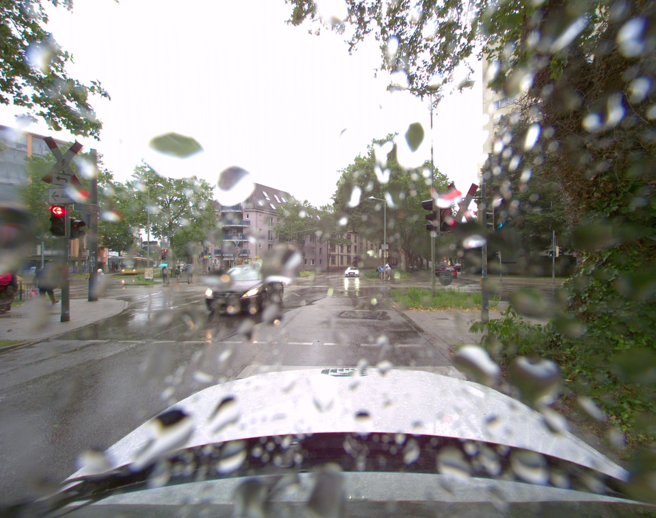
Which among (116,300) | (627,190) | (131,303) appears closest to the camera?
(131,303)

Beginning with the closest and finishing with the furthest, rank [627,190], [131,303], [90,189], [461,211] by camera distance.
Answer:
[461,211] → [90,189] → [131,303] → [627,190]

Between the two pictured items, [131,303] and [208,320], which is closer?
[208,320]

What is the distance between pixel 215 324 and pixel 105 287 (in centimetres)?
1103

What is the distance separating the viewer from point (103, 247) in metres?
8.49

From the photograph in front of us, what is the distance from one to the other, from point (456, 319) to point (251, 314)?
5802mm

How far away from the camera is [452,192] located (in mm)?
6929

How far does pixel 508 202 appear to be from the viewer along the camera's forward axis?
21.5 feet

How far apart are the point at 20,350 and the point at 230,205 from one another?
51.0 meters

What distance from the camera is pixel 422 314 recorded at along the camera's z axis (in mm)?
8188

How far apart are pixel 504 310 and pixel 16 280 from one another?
637 inches

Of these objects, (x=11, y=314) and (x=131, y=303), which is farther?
(x=131, y=303)

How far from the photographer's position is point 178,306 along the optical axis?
413 inches

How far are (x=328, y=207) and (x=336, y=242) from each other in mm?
8335

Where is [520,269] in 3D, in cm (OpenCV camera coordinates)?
(452, 25, 638)

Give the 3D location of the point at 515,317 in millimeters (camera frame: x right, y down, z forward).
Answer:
(5321, 1627, 7699)

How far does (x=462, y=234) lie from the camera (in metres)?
6.89

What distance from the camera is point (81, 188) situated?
26.9 feet

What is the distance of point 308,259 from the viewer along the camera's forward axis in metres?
67.2

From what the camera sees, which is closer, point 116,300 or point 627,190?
point 116,300

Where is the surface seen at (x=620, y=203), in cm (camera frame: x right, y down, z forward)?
(2511, -470, 2303)

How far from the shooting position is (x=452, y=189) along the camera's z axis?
273 inches

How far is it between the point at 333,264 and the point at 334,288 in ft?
194
